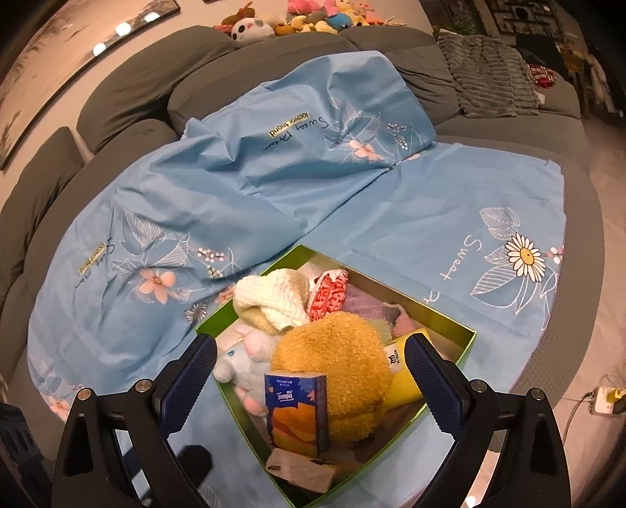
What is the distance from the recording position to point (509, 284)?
0.221 meters

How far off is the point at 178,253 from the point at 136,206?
0.135 metres

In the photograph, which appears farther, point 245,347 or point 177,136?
point 177,136

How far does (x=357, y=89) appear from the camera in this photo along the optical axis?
44.9cm

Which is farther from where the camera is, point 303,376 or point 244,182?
point 244,182

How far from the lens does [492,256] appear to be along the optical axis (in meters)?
0.259

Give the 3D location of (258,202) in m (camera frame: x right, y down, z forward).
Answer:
(-0.112, -0.136, 0.488)

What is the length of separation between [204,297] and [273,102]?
18.20 inches

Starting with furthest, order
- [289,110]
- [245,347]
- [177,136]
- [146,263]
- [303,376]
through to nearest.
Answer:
1. [177,136]
2. [289,110]
3. [146,263]
4. [245,347]
5. [303,376]

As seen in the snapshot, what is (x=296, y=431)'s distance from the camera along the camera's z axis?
160 millimetres

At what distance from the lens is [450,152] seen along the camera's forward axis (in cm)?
49.5

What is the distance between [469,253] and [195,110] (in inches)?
27.26

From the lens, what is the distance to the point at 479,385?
0.209 feet

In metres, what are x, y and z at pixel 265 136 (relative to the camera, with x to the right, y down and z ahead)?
(-0.091, -0.260, 0.425)

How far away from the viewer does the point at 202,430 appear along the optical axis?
0.263 metres

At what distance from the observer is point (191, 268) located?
422 millimetres

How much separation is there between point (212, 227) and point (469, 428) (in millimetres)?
459
